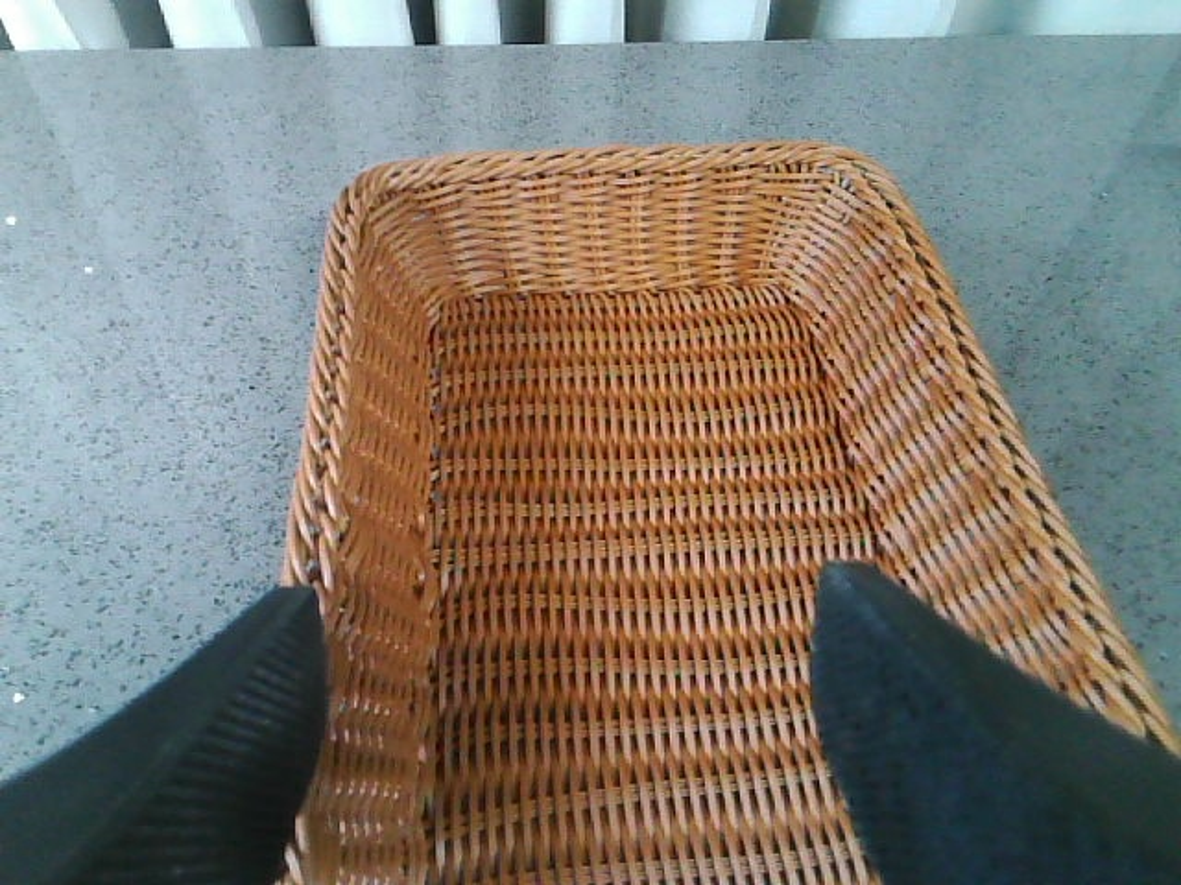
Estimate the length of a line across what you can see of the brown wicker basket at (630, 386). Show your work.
True size: about 24.5 cm
Edges: (289, 520), (1057, 510)
Size in pixels = sqrt((1057 - 289)^2 + (520 - 510)^2) = 768 px
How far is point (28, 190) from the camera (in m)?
0.476
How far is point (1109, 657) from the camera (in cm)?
26.7
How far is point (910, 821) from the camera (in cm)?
8.7
